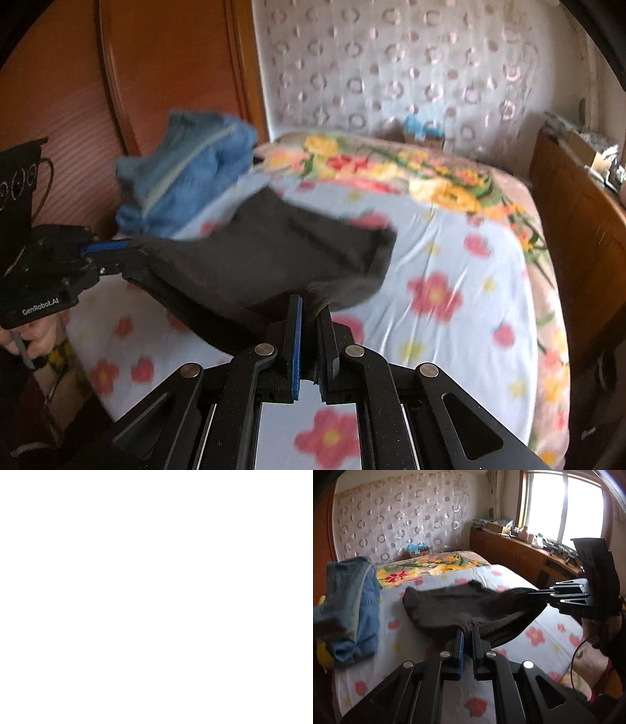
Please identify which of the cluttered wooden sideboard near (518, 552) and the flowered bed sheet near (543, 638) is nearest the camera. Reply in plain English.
The flowered bed sheet is nearer.
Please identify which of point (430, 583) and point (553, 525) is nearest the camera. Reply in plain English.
Point (430, 583) is nearer.
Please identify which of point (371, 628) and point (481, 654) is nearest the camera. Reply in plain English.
Point (481, 654) is nearer.
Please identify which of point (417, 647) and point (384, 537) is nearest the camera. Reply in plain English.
Point (417, 647) is nearer.
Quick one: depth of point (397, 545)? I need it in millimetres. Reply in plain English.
1515 mm.
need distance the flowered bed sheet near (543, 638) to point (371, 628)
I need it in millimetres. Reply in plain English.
roughly 377 mm
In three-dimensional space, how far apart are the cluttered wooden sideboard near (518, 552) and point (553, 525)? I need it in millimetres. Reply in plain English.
Straight line: 790 mm.
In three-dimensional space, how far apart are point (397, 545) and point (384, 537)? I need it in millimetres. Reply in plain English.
~266 mm
